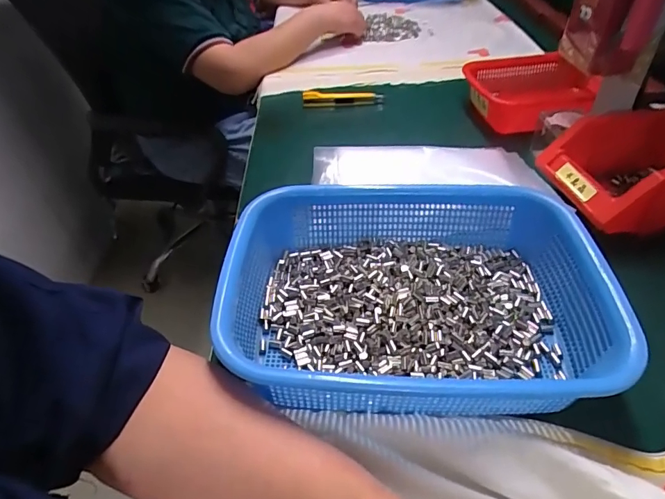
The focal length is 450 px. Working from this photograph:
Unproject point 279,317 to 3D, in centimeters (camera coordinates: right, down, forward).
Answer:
(-4.5, 5.8, 38.2)

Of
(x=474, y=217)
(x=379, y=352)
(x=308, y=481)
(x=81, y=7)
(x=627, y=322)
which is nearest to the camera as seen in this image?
(x=308, y=481)

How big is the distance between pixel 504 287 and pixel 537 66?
0.46 meters

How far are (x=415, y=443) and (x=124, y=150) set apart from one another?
3.378 feet

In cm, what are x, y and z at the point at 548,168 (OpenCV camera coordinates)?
(23.6, -8.9, 48.9)

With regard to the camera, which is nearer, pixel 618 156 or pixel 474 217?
pixel 474 217

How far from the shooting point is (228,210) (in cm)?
146.2

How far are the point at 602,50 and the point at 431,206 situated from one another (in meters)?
0.24

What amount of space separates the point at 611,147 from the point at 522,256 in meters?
0.18

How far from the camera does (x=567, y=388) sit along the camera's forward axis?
0.873 ft

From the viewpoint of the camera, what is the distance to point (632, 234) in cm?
44.6

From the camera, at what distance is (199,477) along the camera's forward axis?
10.20 inches

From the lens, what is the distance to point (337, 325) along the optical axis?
0.37 meters

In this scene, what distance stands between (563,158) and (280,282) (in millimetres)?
332

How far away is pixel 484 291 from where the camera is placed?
388 mm

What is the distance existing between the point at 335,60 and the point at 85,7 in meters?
0.48

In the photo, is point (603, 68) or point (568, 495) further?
point (603, 68)

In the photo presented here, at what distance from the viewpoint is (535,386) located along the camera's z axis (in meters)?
0.26

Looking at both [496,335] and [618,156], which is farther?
[618,156]

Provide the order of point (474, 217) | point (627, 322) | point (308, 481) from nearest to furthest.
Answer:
point (308, 481), point (627, 322), point (474, 217)

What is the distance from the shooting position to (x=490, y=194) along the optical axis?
40.7cm

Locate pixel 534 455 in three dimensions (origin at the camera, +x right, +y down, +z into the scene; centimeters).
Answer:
(12.2, 12.4, 27.0)

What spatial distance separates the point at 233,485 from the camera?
25.4 cm
